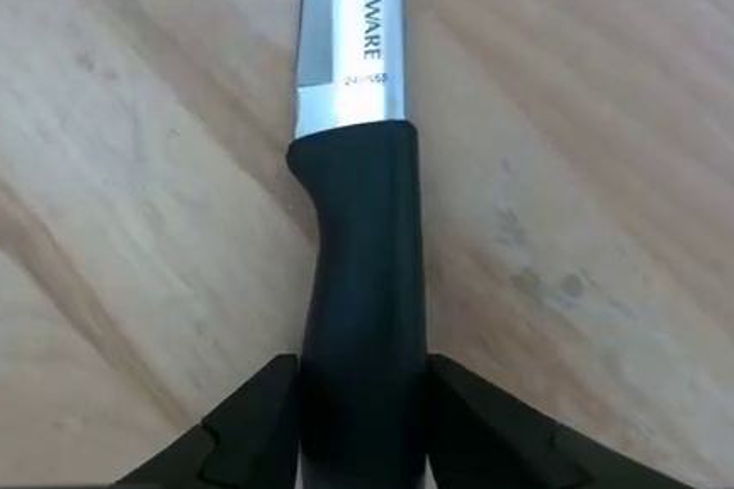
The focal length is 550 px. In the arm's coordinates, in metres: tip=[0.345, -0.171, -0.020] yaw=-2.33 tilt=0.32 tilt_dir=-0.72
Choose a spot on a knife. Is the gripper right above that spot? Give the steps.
Knife: pixel (357, 219)
Spot straight below the gripper: (357, 371)
Gap right in the picture ≈ -0.001 m
Gap up in the picture ≈ 0.029 m
Picture right, in the arm's axes = (cos(yaw), sin(yaw)) = (cos(-2.33), sin(-2.33)) = (-0.688, -0.725)
Picture up, in the arm's axes = (-sin(yaw), cos(yaw)) = (0.725, -0.688)
Move = gap right × picture right + gap up × picture up = -0.001 × (-0.688, -0.725) + 0.029 × (0.725, -0.688) = (0.022, -0.019) m
Goal = tip + move = (0.345, -0.171) + (0.022, -0.019) = (0.367, -0.190) m
Distance to move = √(0.022² + (-0.019)²) = 0.029 m
Lined up (within 0.02 m)? 0.029 ≥ 0.02, so no
